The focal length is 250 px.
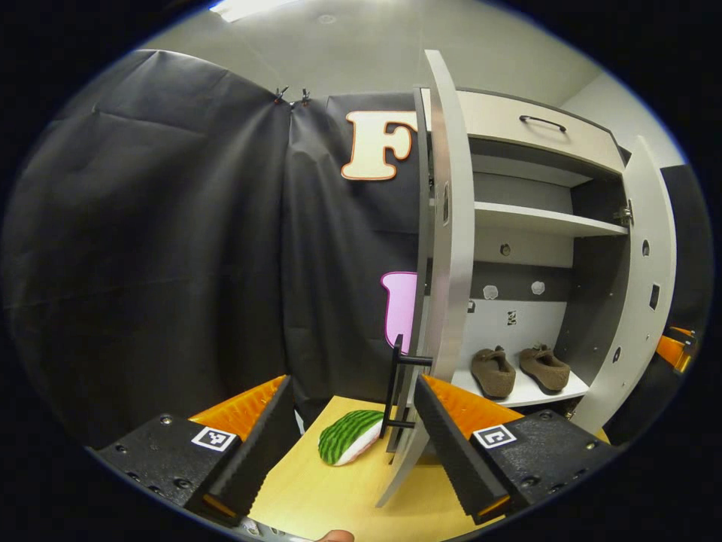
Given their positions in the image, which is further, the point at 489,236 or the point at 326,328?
the point at 326,328

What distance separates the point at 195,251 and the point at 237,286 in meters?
0.156

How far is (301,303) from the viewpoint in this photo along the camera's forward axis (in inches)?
27.92

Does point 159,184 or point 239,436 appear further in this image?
point 159,184

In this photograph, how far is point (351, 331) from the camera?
0.736 meters

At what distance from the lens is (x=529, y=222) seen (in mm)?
426

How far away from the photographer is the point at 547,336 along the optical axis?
0.577 meters

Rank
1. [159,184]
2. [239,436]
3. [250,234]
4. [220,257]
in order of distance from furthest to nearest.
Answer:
1. [250,234]
2. [220,257]
3. [159,184]
4. [239,436]

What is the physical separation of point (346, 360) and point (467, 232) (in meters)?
0.724

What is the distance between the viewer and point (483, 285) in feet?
2.034

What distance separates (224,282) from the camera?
50.8cm

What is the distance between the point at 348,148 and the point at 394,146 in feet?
0.496

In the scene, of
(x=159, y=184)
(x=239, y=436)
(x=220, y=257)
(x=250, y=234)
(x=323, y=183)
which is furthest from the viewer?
(x=323, y=183)

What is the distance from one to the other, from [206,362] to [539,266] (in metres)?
0.932

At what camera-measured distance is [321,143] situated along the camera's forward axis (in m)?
0.712

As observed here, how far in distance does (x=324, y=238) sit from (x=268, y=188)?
24.9 centimetres

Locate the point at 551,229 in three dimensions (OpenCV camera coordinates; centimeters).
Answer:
(49.0, -12.1, 46.5)

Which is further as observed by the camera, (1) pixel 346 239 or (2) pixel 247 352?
(1) pixel 346 239

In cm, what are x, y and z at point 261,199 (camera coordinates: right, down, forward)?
(-28.8, -23.6, 62.9)

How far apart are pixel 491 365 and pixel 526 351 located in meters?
0.153

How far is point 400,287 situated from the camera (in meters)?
0.689

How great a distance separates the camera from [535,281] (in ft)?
1.904

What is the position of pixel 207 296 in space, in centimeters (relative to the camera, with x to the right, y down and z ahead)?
(-34.3, 6.5, 45.9)
